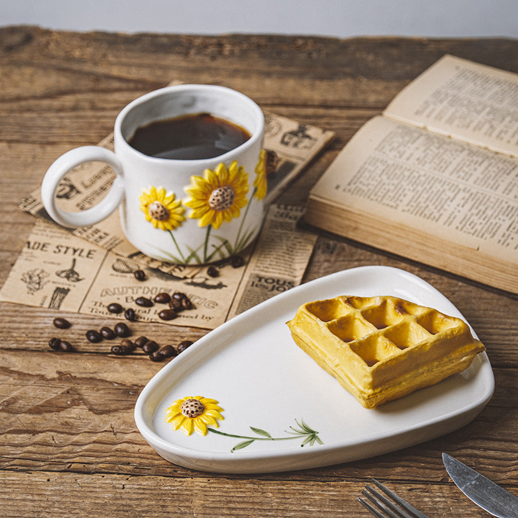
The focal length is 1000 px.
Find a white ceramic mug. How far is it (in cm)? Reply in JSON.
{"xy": [177, 186], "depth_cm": 59.5}
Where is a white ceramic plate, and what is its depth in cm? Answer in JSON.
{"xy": [300, 390], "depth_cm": 54.6}
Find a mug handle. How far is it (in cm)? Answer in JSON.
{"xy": [63, 170], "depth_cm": 59.0}
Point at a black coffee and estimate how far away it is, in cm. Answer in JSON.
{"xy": [189, 138], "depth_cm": 63.7}
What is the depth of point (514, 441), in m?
0.54
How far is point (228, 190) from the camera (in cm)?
60.5
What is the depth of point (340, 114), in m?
0.79
